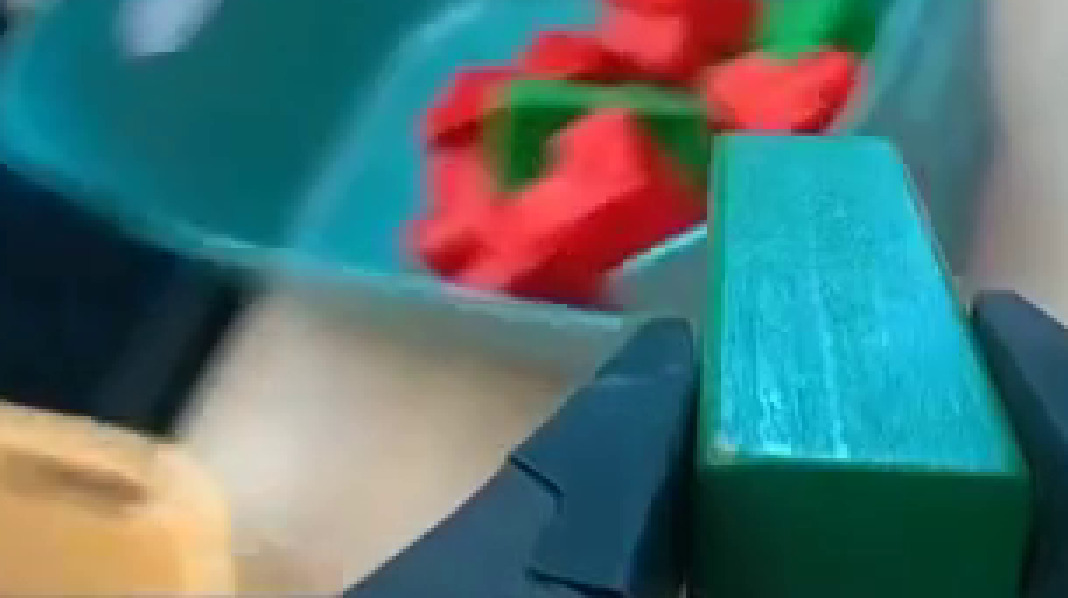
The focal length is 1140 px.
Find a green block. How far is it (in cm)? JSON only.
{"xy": [849, 372], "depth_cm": 9.0}
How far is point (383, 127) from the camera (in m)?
0.443
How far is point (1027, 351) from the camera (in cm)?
9.1
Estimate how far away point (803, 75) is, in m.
0.303
